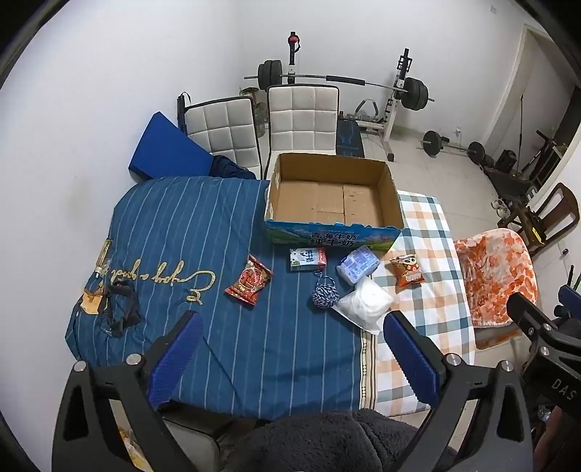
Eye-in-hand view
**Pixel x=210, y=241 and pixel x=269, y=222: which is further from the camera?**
pixel x=210, y=241

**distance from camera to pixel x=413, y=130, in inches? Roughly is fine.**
approximately 81 inches

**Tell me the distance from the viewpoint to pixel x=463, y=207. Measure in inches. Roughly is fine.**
approximately 63 inches

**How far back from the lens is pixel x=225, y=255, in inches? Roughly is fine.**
approximately 22 inches

